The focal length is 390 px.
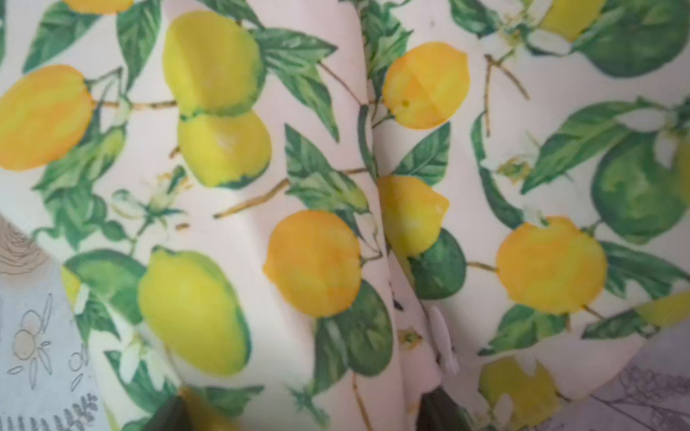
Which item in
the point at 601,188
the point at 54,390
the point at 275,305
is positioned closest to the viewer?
the point at 275,305

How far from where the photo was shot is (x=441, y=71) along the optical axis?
113 mm

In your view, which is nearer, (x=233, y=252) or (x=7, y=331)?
(x=233, y=252)

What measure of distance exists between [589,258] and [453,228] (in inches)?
1.31

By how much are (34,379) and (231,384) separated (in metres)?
0.11

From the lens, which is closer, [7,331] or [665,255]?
[665,255]

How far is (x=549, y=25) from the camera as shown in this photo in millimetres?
110

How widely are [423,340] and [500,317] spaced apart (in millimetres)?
21

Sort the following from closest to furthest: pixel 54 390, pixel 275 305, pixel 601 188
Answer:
pixel 275 305
pixel 601 188
pixel 54 390

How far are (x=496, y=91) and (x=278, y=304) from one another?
7.9 cm

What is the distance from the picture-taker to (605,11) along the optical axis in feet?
0.35

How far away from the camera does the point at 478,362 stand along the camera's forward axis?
0.11 meters

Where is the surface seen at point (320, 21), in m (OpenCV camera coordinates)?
(-0.006, -0.045, 0.093)

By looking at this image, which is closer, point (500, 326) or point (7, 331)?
point (500, 326)

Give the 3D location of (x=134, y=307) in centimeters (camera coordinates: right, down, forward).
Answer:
(-4.7, 1.9, 8.2)

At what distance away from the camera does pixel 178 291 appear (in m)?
0.08

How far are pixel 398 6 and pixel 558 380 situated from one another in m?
0.11

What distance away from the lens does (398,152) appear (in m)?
0.11

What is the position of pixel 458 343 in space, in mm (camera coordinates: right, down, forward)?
(30, 32, 112)

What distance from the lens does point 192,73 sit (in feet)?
0.26

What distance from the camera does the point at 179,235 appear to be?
0.08m

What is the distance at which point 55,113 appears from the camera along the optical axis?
8.2 cm

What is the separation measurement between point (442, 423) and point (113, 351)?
8.3 centimetres
